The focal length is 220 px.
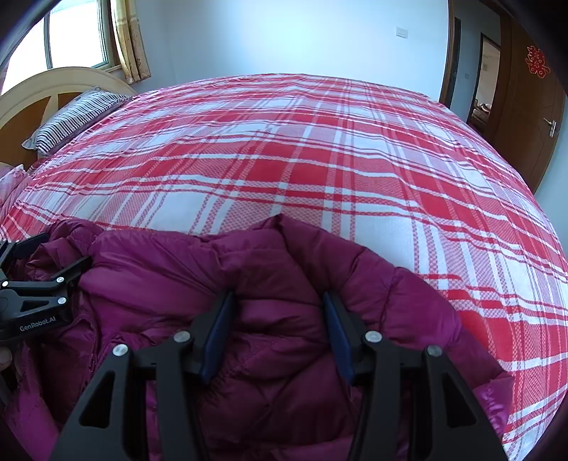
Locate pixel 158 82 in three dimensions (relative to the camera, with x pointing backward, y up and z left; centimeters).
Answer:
(-132.9, 143.3, 106.9)

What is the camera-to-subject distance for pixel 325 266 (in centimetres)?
11.5

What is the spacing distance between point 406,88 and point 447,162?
1798mm

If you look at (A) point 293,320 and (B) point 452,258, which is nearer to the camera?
(A) point 293,320

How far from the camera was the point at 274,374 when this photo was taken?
8.6 centimetres

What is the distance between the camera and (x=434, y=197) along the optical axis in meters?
0.17

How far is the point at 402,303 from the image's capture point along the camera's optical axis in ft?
0.31

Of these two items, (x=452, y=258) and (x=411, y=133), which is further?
(x=411, y=133)

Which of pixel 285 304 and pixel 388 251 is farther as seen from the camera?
pixel 388 251

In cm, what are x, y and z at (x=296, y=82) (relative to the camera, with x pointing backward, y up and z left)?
(-56.4, 51.7, -6.2)

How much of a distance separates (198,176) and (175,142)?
131 millimetres

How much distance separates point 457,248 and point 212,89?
75.1cm

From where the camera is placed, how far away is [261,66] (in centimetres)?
140.1

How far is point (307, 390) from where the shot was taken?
0.263 ft

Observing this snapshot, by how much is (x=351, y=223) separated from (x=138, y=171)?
0.839ft

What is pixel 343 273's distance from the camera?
112 mm

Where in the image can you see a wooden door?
(525, 116)

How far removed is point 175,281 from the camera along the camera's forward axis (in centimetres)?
11.7
